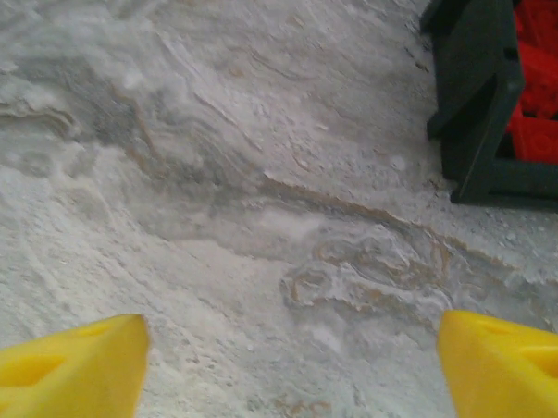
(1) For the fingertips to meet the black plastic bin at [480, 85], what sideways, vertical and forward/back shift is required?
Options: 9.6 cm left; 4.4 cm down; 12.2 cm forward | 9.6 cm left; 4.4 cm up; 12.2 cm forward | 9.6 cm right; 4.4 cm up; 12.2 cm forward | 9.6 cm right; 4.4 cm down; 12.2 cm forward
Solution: 9.6 cm right; 4.4 cm up; 12.2 cm forward
